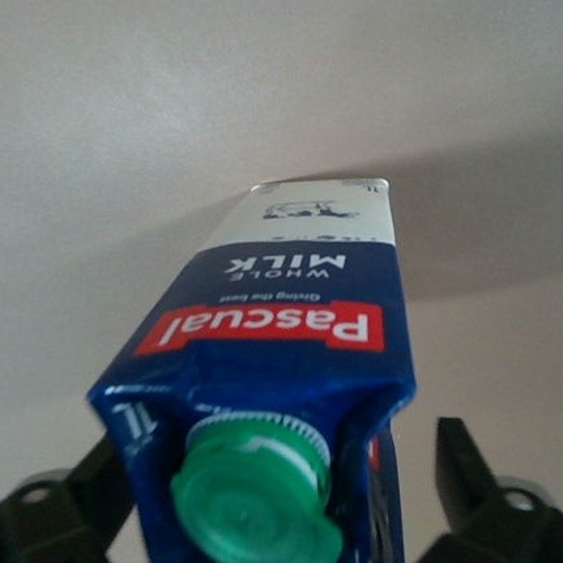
<question>L/R offset to the green cap from the tips? Tell me briefly.</question>
<answer>Roughly 0.4 centimeters left.</answer>
